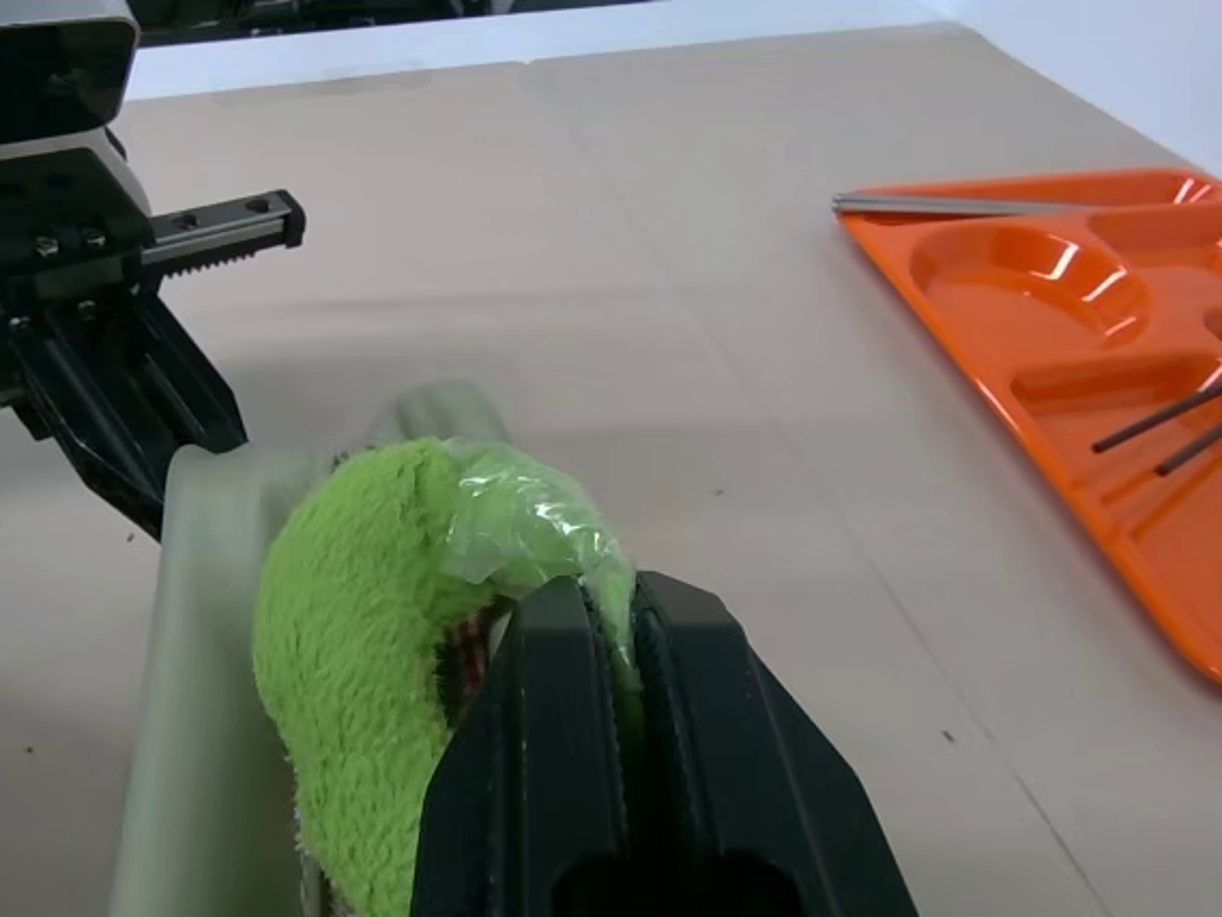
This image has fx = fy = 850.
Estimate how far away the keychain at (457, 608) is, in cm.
10.3
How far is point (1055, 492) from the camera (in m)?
0.339
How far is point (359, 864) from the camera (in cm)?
8.6
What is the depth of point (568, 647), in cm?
7.6
